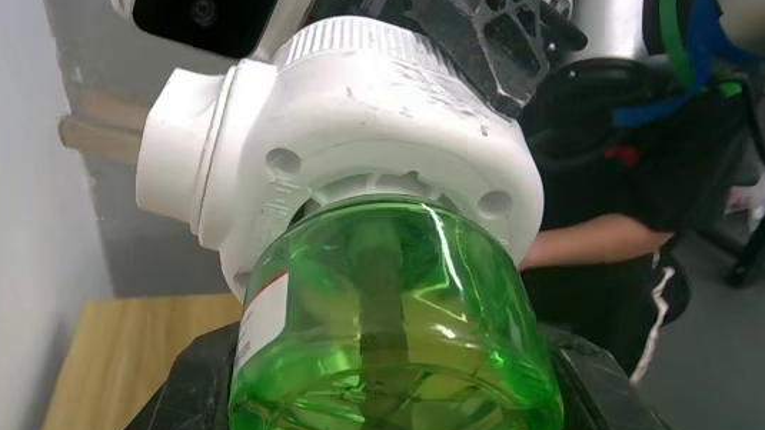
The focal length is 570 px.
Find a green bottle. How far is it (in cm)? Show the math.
Position in the image: (395, 392)
Endpoints: (236, 357), (548, 357)
Apparent span = 548 - 236 = 312 px
Real span ≈ 3.8 cm
Distance = focal length · real span / apparent span = 570 · 3.8 / 312 = 6.9 cm
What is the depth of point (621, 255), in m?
0.83
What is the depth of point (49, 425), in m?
0.41
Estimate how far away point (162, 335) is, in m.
0.51
